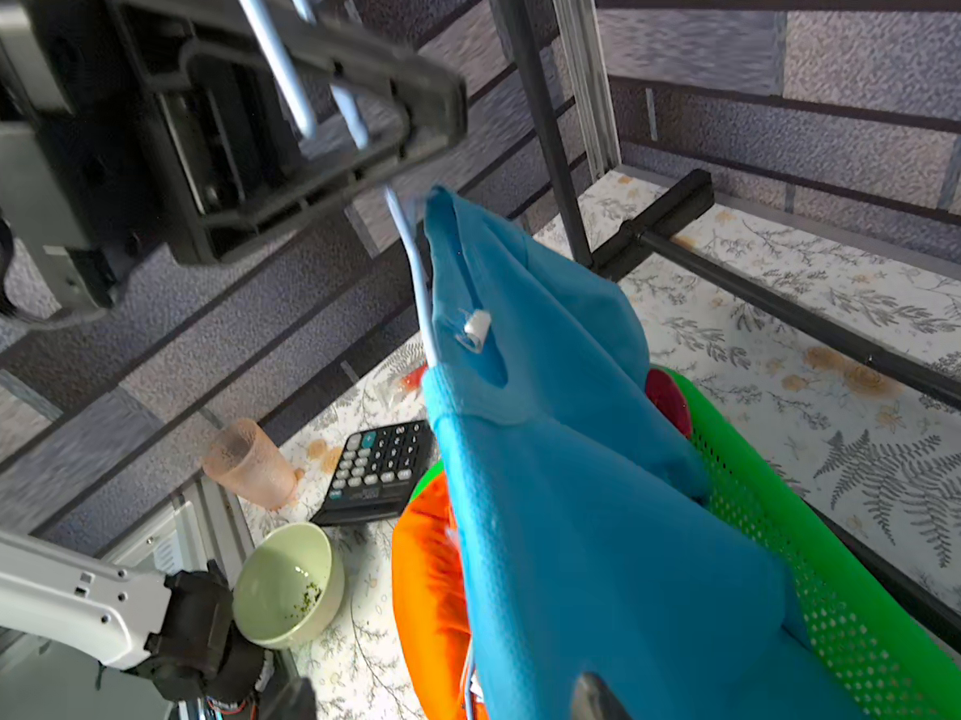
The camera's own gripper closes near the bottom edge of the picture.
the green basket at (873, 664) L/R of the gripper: right
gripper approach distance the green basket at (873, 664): 16 centimeters
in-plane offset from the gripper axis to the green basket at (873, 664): right by 25 centimeters, down by 18 centimeters
